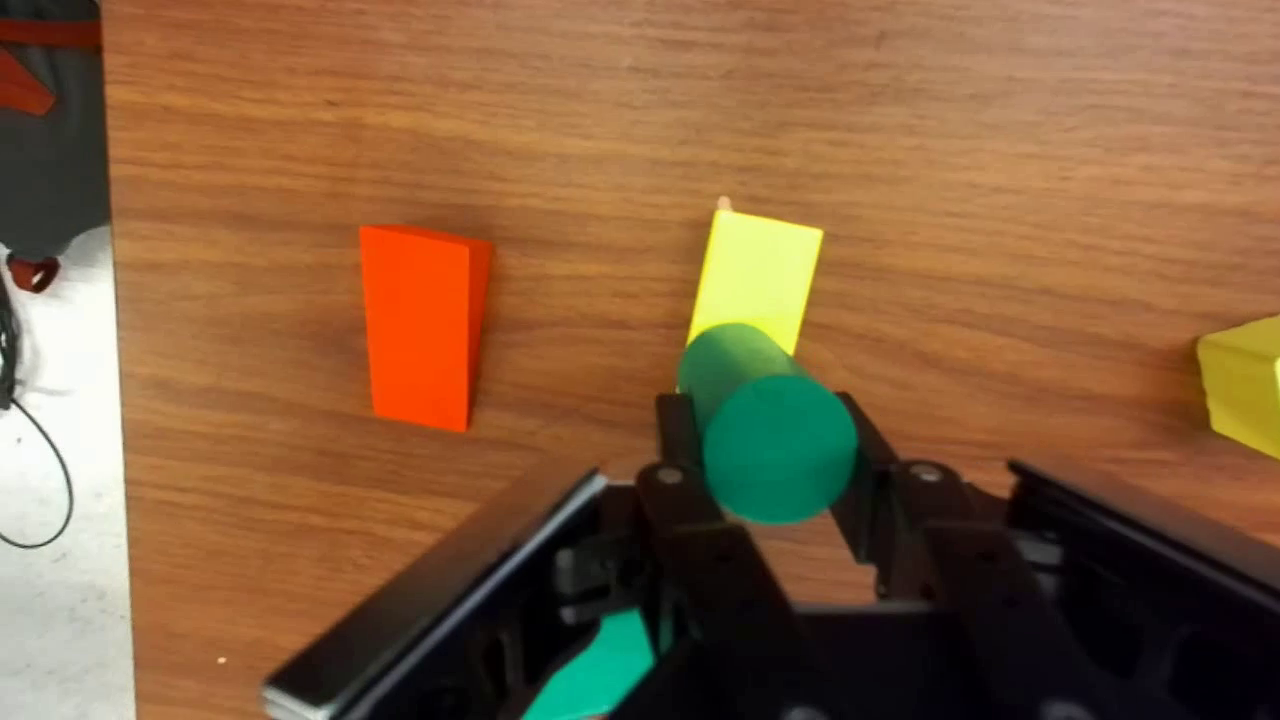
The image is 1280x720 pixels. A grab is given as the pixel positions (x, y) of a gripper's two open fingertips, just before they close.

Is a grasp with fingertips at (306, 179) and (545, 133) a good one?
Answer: No

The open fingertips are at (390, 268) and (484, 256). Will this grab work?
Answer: No

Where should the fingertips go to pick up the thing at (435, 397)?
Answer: [[345, 313], [515, 349]]

